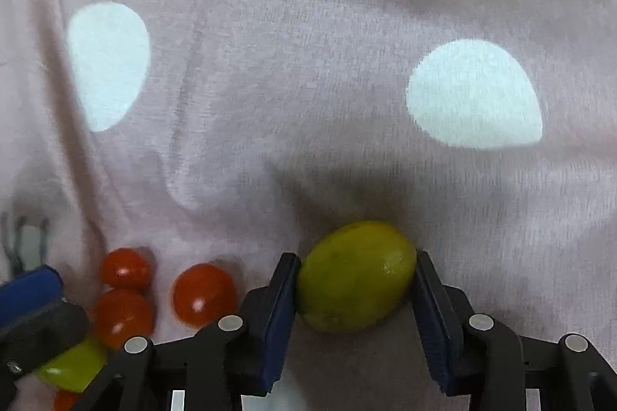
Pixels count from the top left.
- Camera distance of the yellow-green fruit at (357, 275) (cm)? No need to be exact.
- 10 cm
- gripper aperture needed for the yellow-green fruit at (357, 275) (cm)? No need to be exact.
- 5 cm
